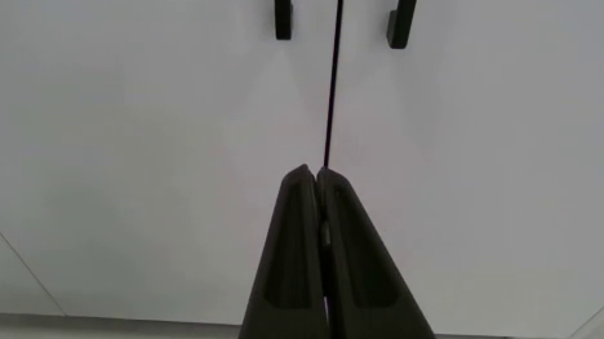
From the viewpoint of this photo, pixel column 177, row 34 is 302 mm away.
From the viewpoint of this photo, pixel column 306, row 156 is 396 mm away.
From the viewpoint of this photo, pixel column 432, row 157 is 396 mm away.
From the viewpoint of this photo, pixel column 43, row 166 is 406 mm away.
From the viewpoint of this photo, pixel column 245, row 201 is 445 mm away.
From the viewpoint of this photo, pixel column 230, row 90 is 339 mm away.
